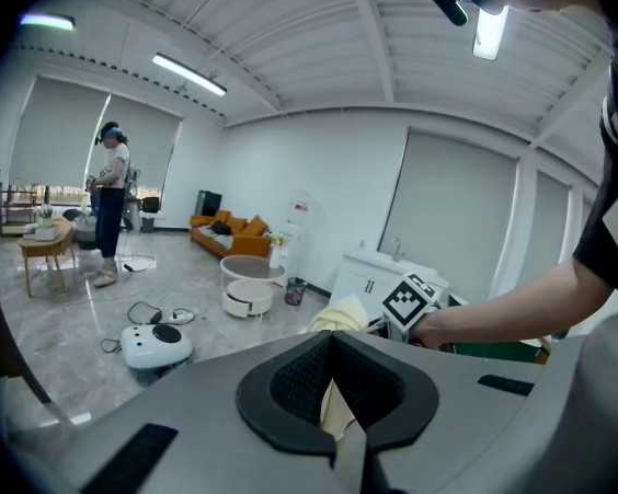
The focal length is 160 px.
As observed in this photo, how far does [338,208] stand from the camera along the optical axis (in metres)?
2.112

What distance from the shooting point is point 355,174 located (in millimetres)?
1992

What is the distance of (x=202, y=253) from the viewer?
255.7 cm

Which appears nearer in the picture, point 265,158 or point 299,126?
point 299,126

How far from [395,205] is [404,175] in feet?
1.336

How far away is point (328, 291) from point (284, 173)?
6.320ft

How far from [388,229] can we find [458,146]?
146.0cm

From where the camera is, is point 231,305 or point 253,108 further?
point 253,108

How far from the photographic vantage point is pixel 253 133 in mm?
2922

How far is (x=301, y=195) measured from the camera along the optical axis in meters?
2.097

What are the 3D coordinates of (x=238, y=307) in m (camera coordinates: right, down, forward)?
(-0.600, 0.502, 1.311)

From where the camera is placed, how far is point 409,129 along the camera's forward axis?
1679 mm

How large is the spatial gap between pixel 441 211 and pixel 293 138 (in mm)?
2433

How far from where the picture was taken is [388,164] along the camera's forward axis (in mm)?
1791

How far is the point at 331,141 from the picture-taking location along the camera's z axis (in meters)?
2.137

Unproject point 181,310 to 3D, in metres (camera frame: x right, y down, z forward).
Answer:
(-1.066, 0.514, 1.163)

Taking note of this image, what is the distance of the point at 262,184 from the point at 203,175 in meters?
1.835

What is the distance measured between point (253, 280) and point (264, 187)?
6.473 ft

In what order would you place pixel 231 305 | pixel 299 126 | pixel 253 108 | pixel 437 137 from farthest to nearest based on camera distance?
1. pixel 253 108
2. pixel 299 126
3. pixel 437 137
4. pixel 231 305

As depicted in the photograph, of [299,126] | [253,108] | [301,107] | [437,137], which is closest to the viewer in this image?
[437,137]

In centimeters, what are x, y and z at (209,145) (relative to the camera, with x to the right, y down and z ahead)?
(-232.8, -233.6, 325.2)

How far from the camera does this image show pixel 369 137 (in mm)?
1877

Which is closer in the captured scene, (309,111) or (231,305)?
(231,305)
